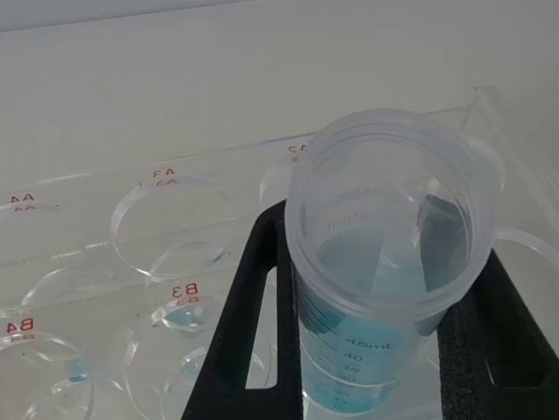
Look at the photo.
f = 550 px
Query: What's the distance from my viewpoint to pixel 231,93?
Result: About 27.9cm.
Query: So how far away from us is the rack located at 543,215 in this picture?
Result: About 23.1cm.
Query: Camera-to-pixel 152,6 range?
Result: About 31.4cm.
